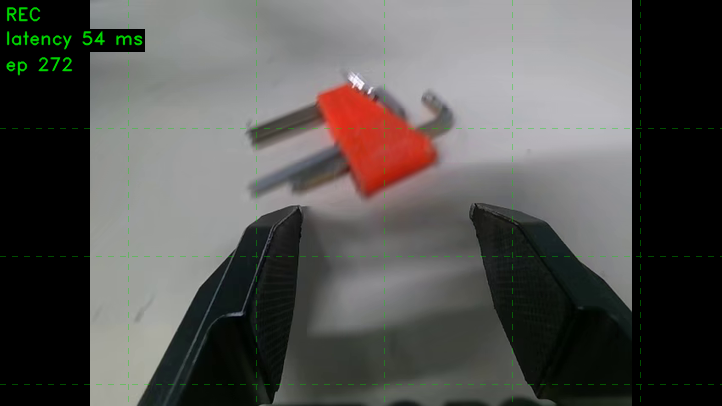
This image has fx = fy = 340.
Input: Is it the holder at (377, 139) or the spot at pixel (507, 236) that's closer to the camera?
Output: the spot at pixel (507, 236)
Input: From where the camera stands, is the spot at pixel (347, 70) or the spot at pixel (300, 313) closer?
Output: the spot at pixel (300, 313)
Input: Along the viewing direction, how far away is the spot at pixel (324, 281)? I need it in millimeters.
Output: 96 mm
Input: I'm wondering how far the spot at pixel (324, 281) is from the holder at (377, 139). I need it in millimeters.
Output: 49 mm
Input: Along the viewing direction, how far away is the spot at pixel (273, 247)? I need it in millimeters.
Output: 72 mm
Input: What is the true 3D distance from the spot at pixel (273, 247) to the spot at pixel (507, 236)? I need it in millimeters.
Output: 54 mm
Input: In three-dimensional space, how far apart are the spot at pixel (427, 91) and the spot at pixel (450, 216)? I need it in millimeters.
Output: 54 mm
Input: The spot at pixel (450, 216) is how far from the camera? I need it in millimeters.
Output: 105 mm
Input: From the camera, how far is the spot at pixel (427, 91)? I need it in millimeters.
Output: 131 mm
